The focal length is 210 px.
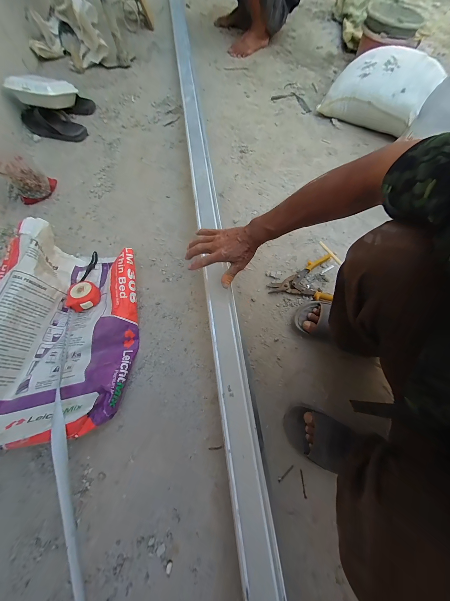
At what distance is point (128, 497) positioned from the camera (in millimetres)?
446

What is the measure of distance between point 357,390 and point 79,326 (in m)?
0.736

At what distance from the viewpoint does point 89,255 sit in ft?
2.149

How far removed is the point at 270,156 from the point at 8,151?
0.915 m

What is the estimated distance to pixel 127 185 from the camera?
2.522 feet

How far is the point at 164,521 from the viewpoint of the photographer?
437 mm

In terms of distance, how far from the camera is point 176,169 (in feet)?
2.677

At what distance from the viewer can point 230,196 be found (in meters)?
0.763

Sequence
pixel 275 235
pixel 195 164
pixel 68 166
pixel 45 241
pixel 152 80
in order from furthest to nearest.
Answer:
pixel 152 80, pixel 68 166, pixel 195 164, pixel 45 241, pixel 275 235

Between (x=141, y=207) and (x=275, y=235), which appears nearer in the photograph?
(x=275, y=235)

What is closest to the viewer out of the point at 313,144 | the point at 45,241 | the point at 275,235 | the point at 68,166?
the point at 275,235

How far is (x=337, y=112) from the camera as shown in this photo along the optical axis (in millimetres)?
928

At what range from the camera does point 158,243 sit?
688 millimetres

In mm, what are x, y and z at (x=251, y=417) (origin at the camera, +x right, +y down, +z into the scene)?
(53, 232, 413)

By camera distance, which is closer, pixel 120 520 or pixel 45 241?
pixel 120 520

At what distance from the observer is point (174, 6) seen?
1151 mm

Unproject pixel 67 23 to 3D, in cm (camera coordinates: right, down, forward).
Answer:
(-78.2, -137.3, 102.8)

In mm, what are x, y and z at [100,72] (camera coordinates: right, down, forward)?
(-605, -1108, 1010)

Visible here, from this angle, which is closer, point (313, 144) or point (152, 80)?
point (313, 144)

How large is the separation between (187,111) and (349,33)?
1.193m

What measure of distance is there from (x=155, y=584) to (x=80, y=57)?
195.4 centimetres

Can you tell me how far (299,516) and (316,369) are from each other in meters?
0.313

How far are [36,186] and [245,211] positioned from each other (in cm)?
68.4
